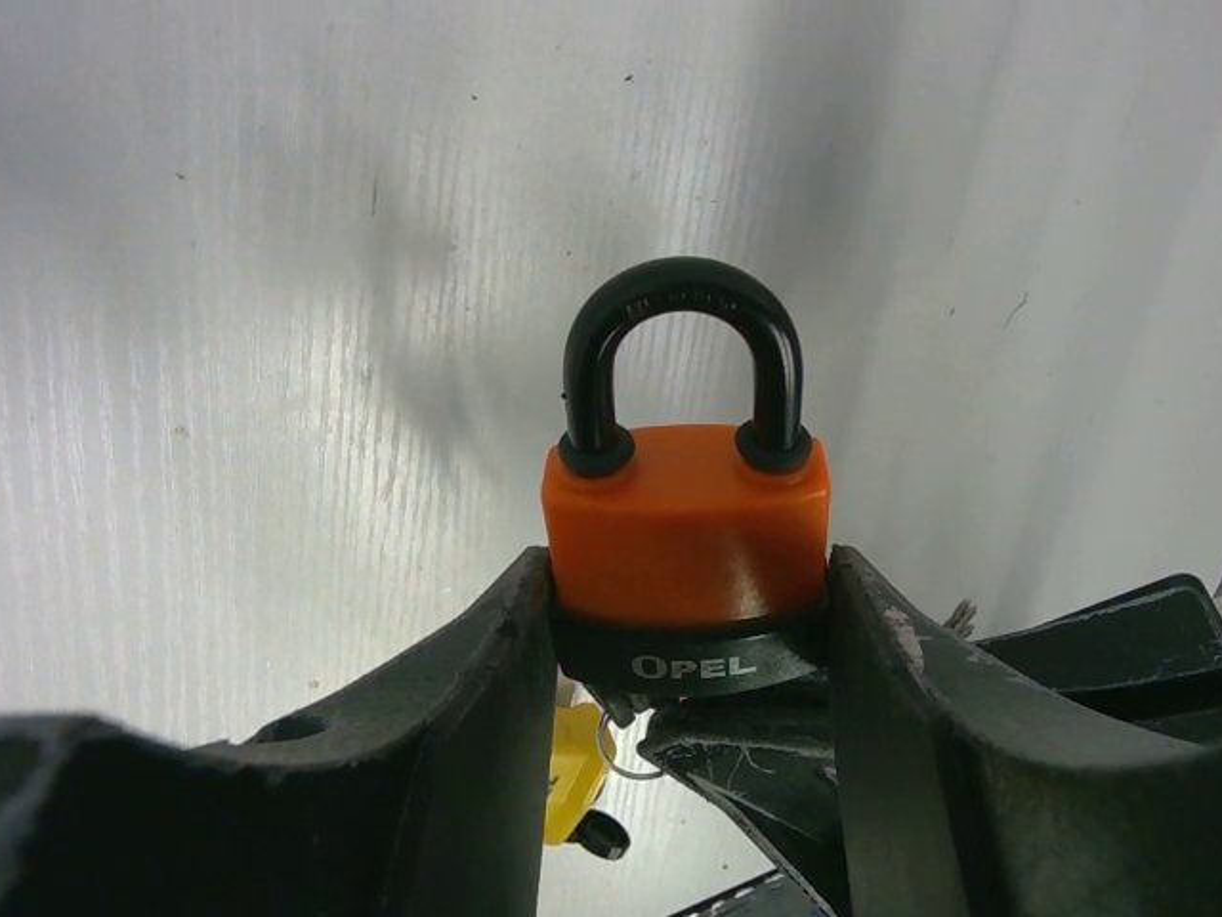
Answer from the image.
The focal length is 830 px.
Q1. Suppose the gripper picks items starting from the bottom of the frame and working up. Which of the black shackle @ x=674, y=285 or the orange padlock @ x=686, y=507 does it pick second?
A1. the black shackle

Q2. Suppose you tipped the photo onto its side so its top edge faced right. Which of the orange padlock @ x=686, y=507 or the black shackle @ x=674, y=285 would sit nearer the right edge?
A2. the black shackle

